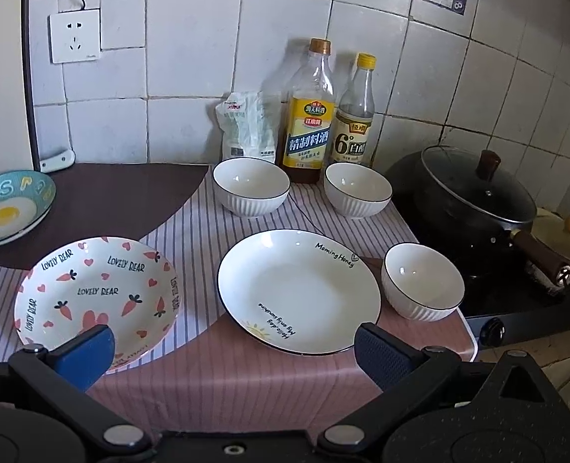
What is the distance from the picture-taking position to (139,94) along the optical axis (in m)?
0.59

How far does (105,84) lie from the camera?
1.830 feet

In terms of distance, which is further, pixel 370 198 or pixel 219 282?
pixel 370 198

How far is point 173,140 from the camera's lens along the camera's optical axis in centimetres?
66.0

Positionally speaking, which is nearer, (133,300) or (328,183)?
(133,300)

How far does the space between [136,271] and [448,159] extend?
0.58m

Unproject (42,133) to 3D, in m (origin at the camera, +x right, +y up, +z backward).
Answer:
(-0.450, 0.190, -0.577)

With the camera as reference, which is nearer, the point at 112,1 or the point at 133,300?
the point at 133,300

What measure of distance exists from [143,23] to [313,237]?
439 mm

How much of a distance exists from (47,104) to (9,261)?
310 mm

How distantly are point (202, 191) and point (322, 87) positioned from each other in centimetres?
27.3

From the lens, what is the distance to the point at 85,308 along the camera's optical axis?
0.38 meters

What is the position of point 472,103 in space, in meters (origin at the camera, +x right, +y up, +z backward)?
(0.432, 0.285, -0.730)

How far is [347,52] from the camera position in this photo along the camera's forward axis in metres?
0.62

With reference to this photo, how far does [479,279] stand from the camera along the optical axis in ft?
2.12

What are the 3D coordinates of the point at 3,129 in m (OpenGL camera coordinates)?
(-0.485, 0.186, -0.497)

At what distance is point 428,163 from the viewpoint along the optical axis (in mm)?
635

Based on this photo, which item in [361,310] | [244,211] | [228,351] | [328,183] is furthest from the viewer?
[328,183]

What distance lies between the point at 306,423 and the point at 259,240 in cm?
25.6

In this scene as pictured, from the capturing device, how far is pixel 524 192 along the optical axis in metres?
0.62

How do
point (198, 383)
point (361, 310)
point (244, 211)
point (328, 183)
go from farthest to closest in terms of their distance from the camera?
point (328, 183) → point (244, 211) → point (361, 310) → point (198, 383)

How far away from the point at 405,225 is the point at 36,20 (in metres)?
0.74

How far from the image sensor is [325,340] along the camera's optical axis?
1.350ft
